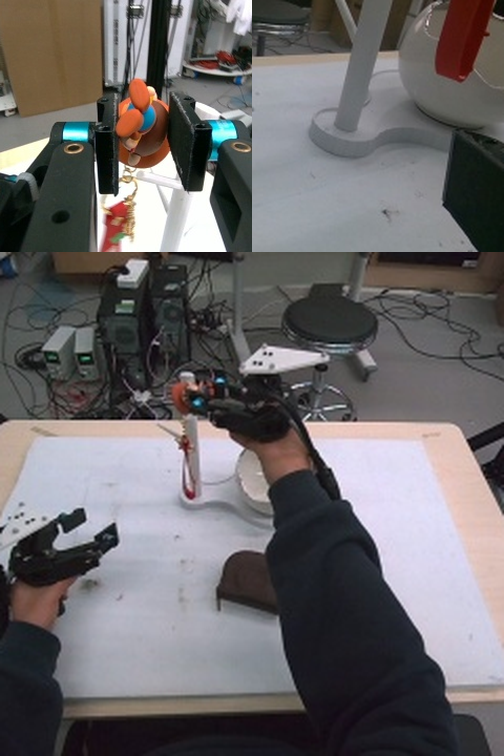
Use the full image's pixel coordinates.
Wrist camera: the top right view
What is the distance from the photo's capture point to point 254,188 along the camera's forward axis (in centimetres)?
21.1

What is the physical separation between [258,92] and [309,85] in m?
0.063

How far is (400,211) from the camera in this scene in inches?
9.37

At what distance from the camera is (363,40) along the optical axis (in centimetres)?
25.6

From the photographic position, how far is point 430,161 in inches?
12.20

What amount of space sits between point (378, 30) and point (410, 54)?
0.252 ft

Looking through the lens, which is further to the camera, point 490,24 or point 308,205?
point 490,24

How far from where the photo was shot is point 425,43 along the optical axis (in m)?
0.312

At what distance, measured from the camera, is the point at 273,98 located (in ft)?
1.076

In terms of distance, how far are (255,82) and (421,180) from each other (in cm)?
19.7

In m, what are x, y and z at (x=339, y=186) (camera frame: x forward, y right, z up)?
(0.241, -0.028, -0.043)

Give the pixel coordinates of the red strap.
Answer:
(465, 14)

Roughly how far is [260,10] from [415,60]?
0.927 meters

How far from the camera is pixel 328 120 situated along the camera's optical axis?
0.957 feet

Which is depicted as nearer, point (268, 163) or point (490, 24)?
point (268, 163)

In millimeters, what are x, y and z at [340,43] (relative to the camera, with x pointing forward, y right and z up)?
(2659, -294, 633)

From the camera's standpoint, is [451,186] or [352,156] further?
[352,156]

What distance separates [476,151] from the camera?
102mm
